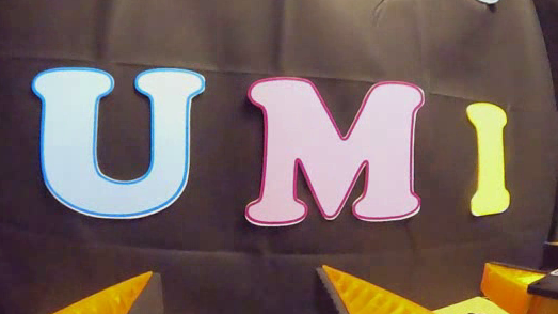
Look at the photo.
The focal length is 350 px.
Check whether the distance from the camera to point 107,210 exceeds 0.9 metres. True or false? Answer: False
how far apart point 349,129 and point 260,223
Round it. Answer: 0.25 metres
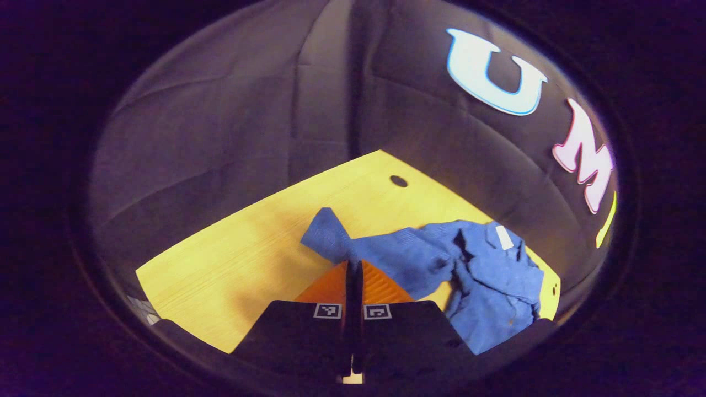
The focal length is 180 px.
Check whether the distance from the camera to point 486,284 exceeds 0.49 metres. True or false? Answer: False
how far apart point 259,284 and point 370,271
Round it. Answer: 0.17 metres
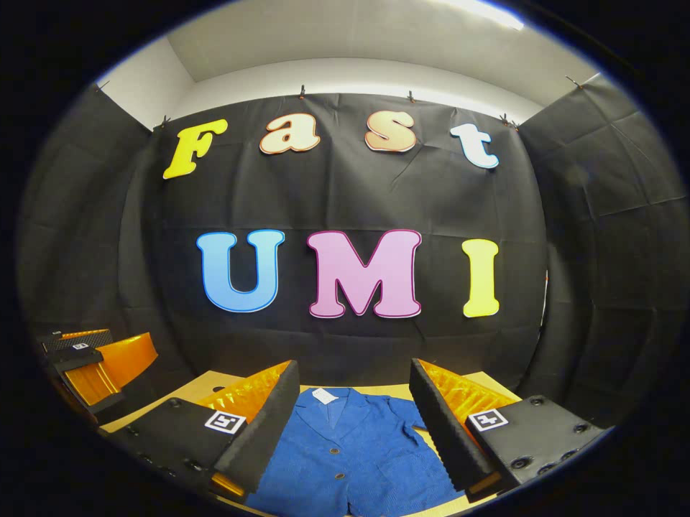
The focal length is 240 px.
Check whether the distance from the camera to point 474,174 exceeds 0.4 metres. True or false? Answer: True
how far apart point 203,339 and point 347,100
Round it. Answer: 1.31 metres
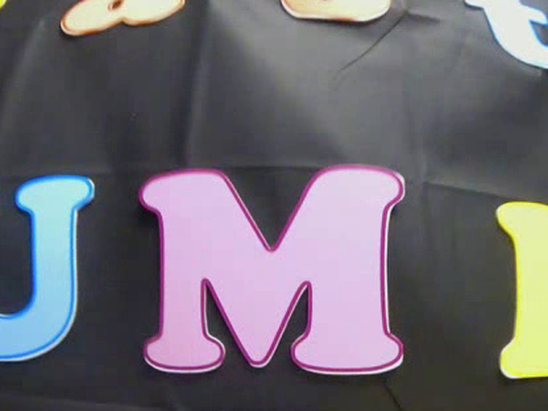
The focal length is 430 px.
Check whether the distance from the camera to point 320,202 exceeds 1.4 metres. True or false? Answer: False
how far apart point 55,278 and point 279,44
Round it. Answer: 0.55 metres
